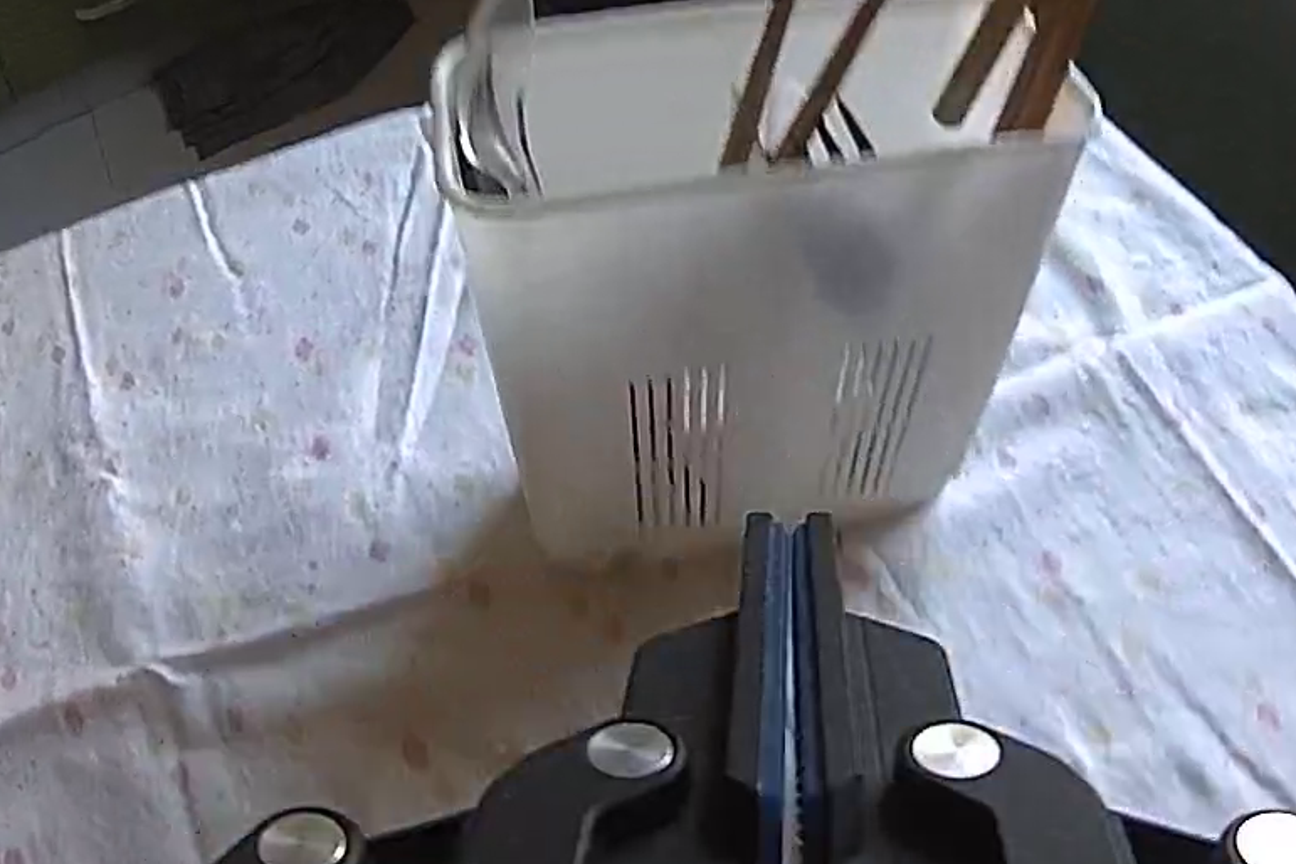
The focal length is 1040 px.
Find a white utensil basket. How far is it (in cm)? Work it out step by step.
Pixel: (703, 342)
Edges: (476, 301), (1050, 229)
Size in the image = √((1050 − 476)² + (301 − 229)²) = 578 px
Actual size ≈ 13.2 cm
Depth = focal length × actual size / size in the image = 1040 × 13.2 / 578 = 23.8 cm
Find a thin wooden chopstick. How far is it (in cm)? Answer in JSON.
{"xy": [750, 130], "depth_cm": 23.1}
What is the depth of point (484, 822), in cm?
6.9
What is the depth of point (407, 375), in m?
0.357
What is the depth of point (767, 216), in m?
0.211
